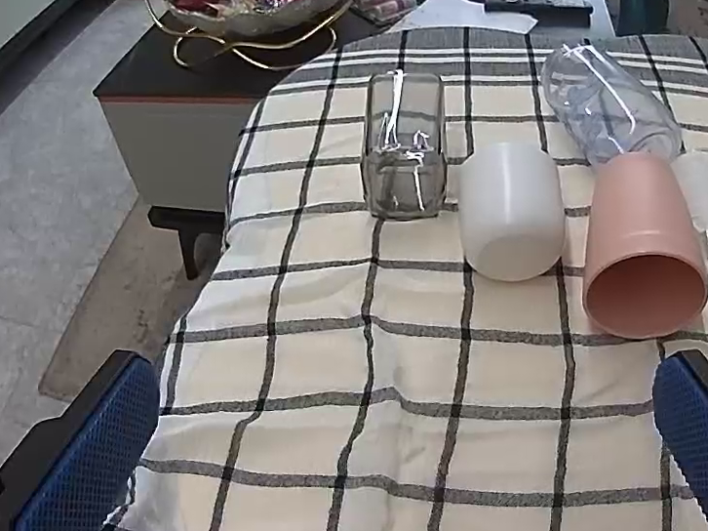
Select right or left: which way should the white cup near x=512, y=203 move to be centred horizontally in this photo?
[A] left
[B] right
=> [A] left
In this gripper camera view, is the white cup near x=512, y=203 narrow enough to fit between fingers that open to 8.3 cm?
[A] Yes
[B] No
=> [A] Yes
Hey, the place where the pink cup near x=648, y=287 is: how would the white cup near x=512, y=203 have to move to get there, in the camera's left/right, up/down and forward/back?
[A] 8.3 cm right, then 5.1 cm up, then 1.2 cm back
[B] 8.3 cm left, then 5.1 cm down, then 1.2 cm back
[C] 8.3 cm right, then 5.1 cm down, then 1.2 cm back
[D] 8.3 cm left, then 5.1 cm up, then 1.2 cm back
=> [C] 8.3 cm right, then 5.1 cm down, then 1.2 cm back
